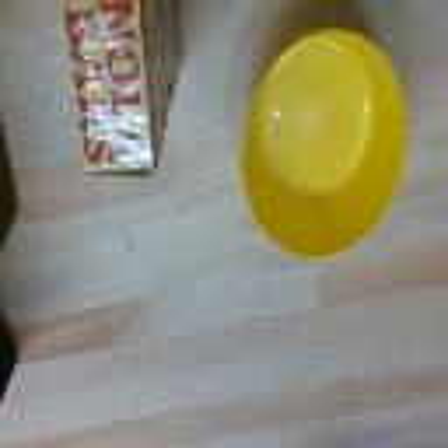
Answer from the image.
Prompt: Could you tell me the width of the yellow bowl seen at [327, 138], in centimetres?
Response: I'd put it at 10.8 cm.

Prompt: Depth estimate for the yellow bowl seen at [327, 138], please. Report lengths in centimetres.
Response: Its depth is about 32.0 cm.

